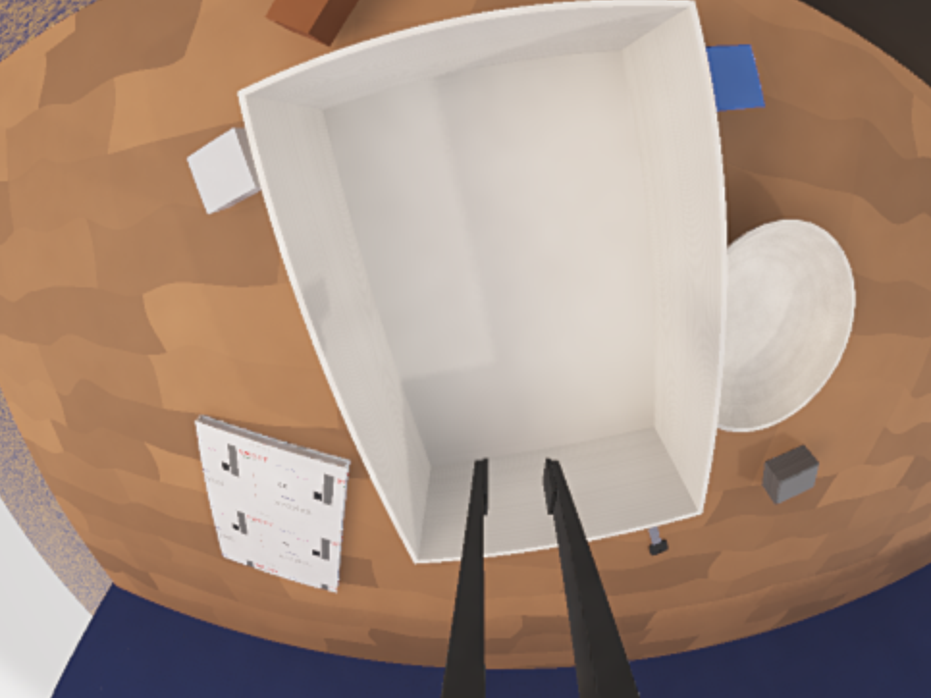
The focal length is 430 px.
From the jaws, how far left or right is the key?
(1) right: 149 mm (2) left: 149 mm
(1)
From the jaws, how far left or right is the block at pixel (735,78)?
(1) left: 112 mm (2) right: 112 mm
(2)
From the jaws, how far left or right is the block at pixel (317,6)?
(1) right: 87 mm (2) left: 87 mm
(2)
